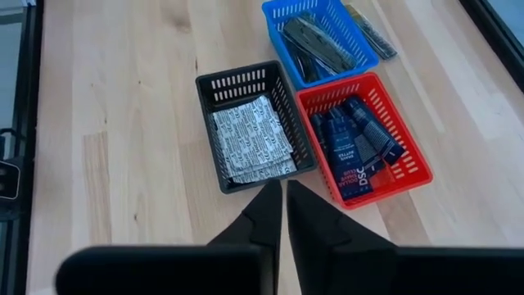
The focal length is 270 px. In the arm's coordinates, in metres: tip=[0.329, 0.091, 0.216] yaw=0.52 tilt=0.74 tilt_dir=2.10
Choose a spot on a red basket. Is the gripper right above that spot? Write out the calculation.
Red basket: pixel (404, 175)
Spot straight below the gripper: (270, 233)
Gap right in the image ≈ 0.166 m
Gap up in the image ≈ 0.067 m
Image right, in the arm's axes = (cos(yaw), sin(yaw)) = (cos(0.52), sin(0.52)) = (0.868, 0.497)
Image up, in the arm's axes = (-sin(yaw), cos(yaw)) = (-0.497, 0.868)
Move = gap right × image right + gap up × image up = 0.166 × (0.868, 0.497) + 0.067 × (-0.497, 0.868) = (0.111, 0.141) m
New position = tip + move = (0.329, 0.091) + (0.111, 0.141) = (0.440, 0.232) m
Distance to move = √(0.111² + 0.141²) = 0.179 m
Lined up (within 0.02 m)? 0.179 ≥ 0.02, so no
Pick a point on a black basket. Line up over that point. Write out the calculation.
Black basket: pixel (232, 87)
Spot straight below the gripper: (270, 233)
Gap right in the image ≈ -0.052 m
Gap up in the image ≈ 0.187 m
Image right, in the arm's axes = (cos(yaw), sin(yaw)) = (cos(0.52), sin(0.52)) = (0.868, 0.497)
Image up, in the arm's axes = (-sin(yaw), cos(yaw)) = (-0.497, 0.868)
Move = gap right × image right + gap up × image up = -0.052 × (0.868, 0.497) + 0.187 × (-0.497, 0.868) = (-0.138, 0.136) m
New position = tip + move = (0.329, 0.091) + (-0.138, 0.136) = (0.191, 0.227) m
Distance to move = √((-0.138)² + 0.136²) = 0.194 m
Lined up before moving (within 0.02 m)? 0.194 ≥ 0.02, so no
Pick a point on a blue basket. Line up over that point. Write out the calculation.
Blue basket: pixel (346, 31)
Spot straight below the gripper: (270, 233)
Gap right in the image ≈ 0.112 m
Gap up in the image ≈ 0.278 m
Image right, in the arm's axes = (cos(yaw), sin(yaw)) = (cos(0.52), sin(0.52)) = (0.868, 0.497)
Image up, in the arm's axes = (-sin(yaw), cos(yaw)) = (-0.497, 0.868)
Move = gap right × image right + gap up × image up = 0.112 × (0.868, 0.497) + 0.278 × (-0.497, 0.868) = (-0.041, 0.297) m
New position = tip + move = (0.329, 0.091) + (-0.041, 0.297) = (0.288, 0.388) m
Distance to move = √((-0.041)² + 0.297²) = 0.300 m
Lined up before moving (within 0.02 m)? 0.300 ≥ 0.02, so no
